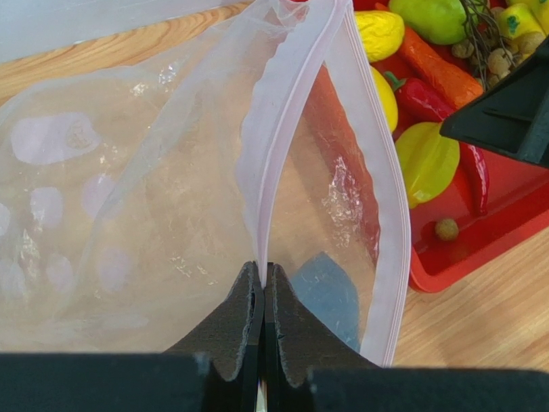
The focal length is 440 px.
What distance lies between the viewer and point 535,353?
460mm

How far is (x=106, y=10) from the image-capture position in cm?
36.1

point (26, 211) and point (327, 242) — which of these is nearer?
point (26, 211)

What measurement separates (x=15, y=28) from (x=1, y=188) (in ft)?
0.396

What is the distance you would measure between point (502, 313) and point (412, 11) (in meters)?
0.326

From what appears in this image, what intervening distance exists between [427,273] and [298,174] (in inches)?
5.73

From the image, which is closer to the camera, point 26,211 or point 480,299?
point 26,211

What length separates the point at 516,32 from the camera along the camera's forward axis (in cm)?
43.8

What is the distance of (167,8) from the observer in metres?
0.397

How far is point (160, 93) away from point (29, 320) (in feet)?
0.699

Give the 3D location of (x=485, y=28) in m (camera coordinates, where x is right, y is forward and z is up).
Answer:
(0.216, 0.457, 0.182)

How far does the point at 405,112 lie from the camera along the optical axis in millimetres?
461

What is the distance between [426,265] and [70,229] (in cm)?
29.9

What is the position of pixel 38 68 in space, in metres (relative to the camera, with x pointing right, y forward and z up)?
(-0.199, 0.366, 0.116)

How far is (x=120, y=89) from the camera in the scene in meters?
0.379

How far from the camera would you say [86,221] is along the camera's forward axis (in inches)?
13.85

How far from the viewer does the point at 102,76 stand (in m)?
0.375

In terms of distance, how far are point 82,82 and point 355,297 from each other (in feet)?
0.933

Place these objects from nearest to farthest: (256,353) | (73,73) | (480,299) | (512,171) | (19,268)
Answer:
(256,353) < (19,268) < (73,73) < (480,299) < (512,171)

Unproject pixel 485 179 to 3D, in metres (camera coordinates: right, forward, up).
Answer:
(0.219, 0.461, 0.027)

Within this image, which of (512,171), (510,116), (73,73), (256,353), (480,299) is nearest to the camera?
(256,353)

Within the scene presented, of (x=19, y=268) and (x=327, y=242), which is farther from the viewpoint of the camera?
(x=327, y=242)

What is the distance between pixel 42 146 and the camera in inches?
13.77
